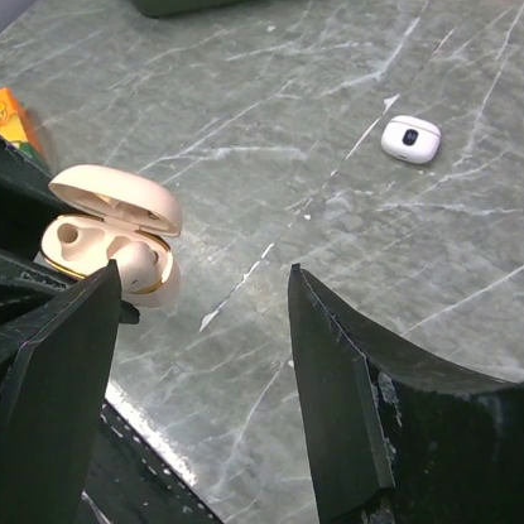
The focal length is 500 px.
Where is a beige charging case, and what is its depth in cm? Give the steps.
Pixel: (126, 207)
Edge pixels: (48, 226), (167, 243)
Span in pixels = √((167 − 48)² + (243 − 226)²) = 120 px
Physical span ≈ 4.7 cm
Distance from the camera = focal length × physical span / span in pixels = 500 × 4.7 / 120 = 19.6 cm
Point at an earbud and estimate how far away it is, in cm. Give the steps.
Pixel: (135, 259)
Edge pixels: (129, 244), (145, 287)
Span in pixels = √((145 − 129)² + (287 − 244)²) = 46 px
Physical span ≈ 1.6 cm
Distance from the camera = focal length × physical span / span in pixels = 500 × 1.6 / 46 = 17.4 cm
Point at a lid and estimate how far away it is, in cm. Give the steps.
Pixel: (106, 192)
Edge pixels: (56, 176), (181, 215)
Span in pixels = √((181 − 56)² + (215 − 176)²) = 131 px
Physical span ≈ 4.9 cm
Distance from the camera = focal length × physical span / span in pixels = 500 × 4.9 / 131 = 18.7 cm
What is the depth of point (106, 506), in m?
0.41
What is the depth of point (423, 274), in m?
0.45
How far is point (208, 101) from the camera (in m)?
0.57
